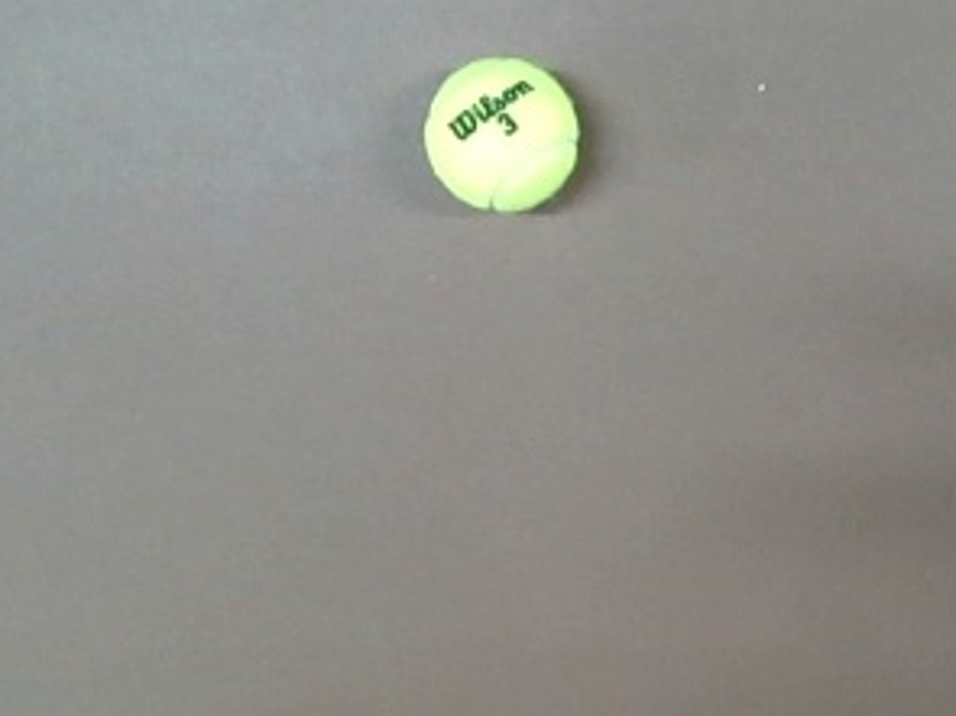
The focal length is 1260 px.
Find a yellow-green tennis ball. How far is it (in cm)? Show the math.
Position in the image: (503, 124)
Opposite edges: (502, 59), (502, 212)
Apparent span = 212 - 59 = 153 px
True span ~ 6.6 cm
Distance = focal length * true span / apparent span = 1260 * 6.6 / 153 = 54.4 cm
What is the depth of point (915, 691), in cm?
65.5
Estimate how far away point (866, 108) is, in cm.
60.0
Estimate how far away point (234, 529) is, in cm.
64.2
